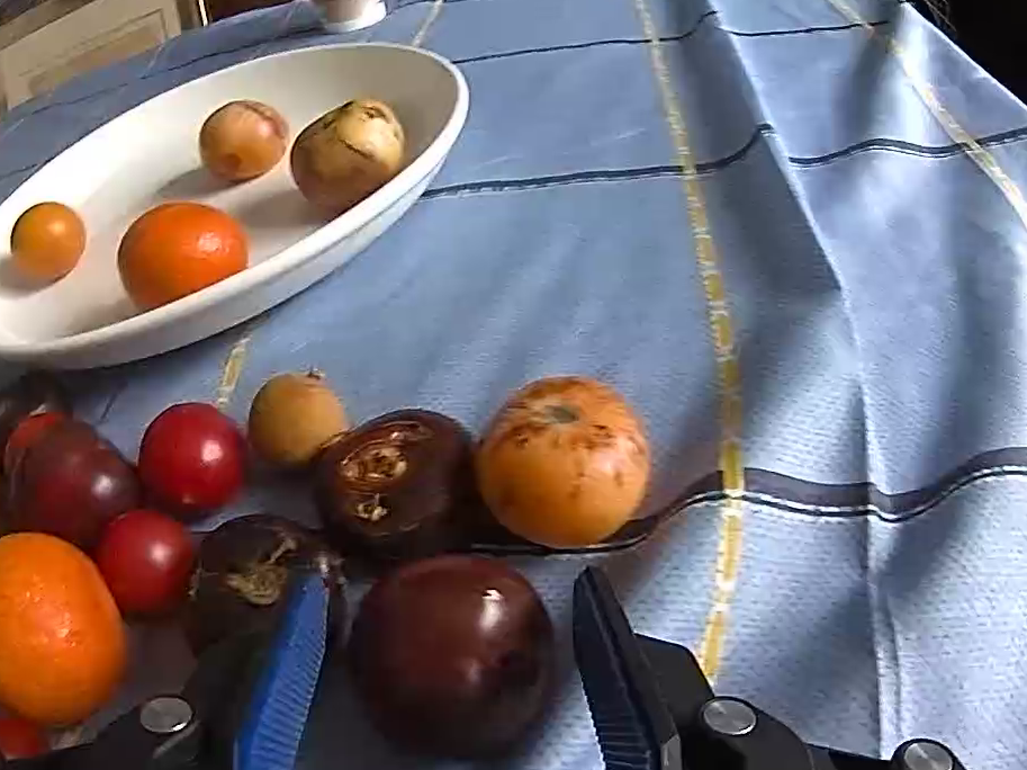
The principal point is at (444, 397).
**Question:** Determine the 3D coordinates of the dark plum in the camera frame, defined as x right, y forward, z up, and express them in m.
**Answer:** (0.000, 0.114, -0.042)

